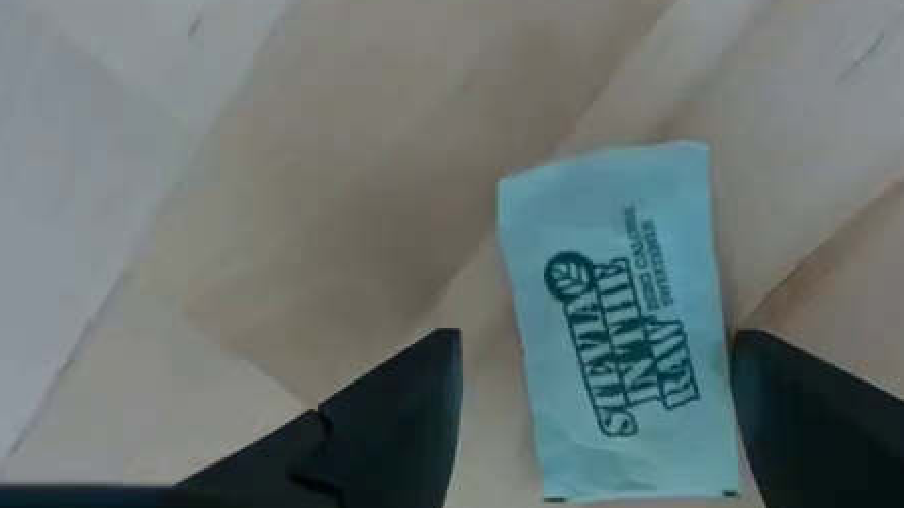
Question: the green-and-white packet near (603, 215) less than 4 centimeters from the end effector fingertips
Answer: Yep

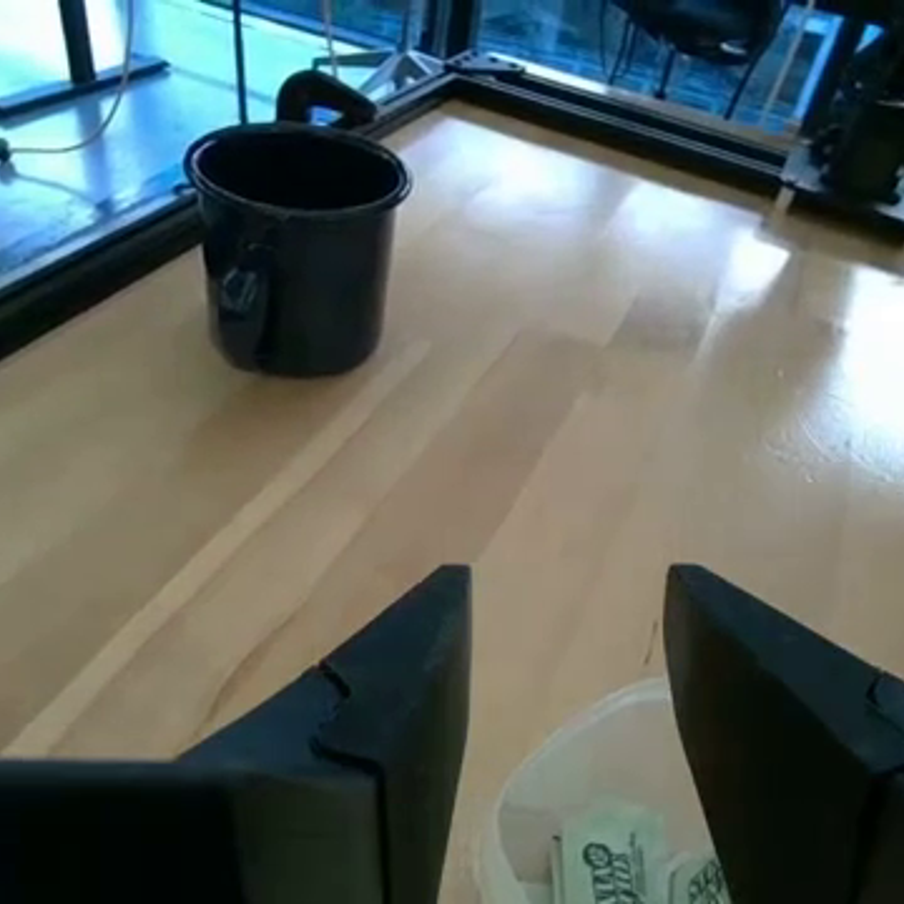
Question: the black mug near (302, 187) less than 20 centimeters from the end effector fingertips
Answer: Nope

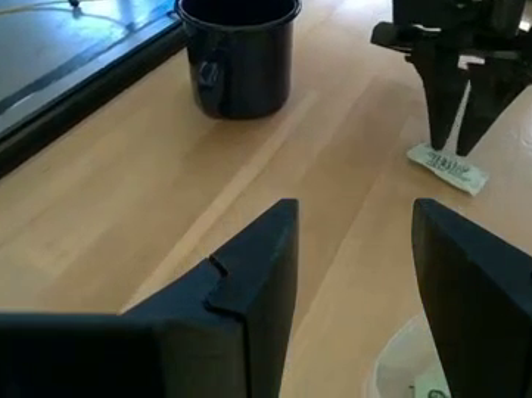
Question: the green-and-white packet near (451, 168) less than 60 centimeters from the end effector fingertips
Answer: Yep

